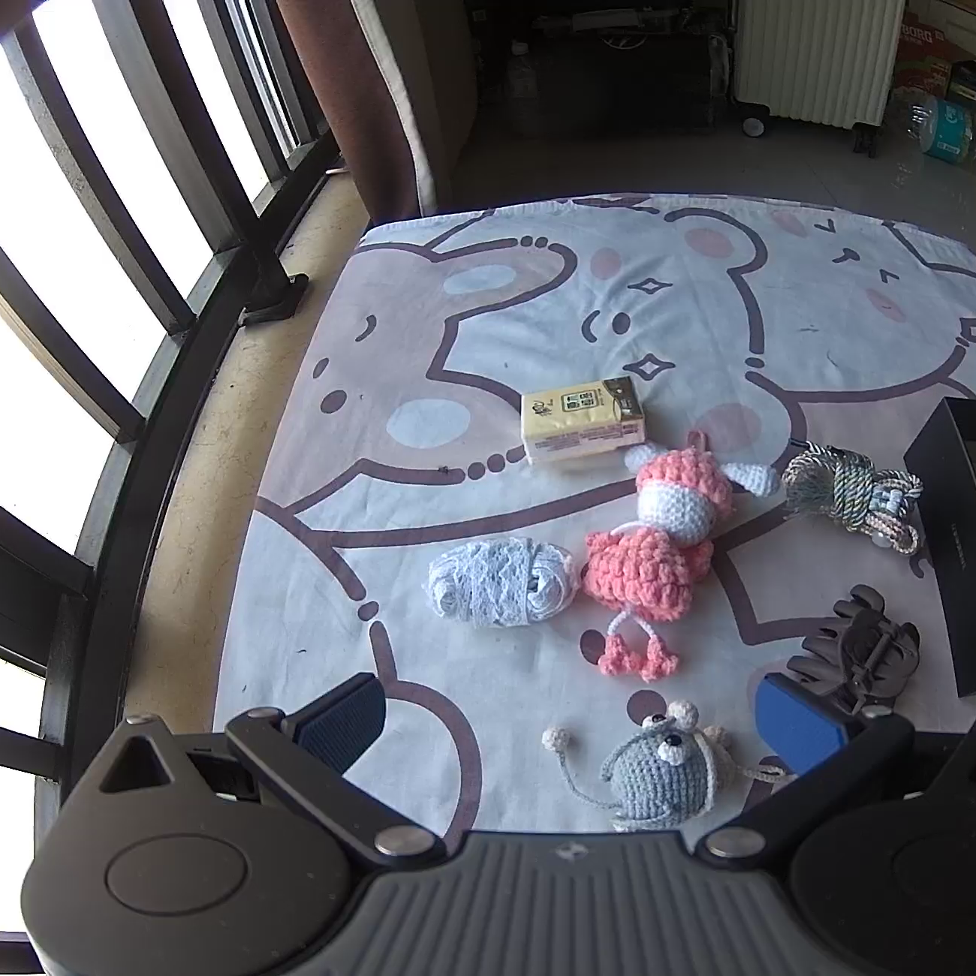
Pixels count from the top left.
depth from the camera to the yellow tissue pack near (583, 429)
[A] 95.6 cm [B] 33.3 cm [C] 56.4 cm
[B] 33.3 cm
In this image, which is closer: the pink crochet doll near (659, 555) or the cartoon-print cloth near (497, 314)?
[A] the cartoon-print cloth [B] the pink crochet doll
[B] the pink crochet doll
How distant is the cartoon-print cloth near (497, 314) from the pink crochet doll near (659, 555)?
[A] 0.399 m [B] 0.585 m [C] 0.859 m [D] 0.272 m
[D] 0.272 m
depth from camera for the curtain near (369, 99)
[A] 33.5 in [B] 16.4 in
[B] 16.4 in
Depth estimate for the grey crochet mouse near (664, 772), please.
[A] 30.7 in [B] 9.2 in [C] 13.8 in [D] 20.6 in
[B] 9.2 in
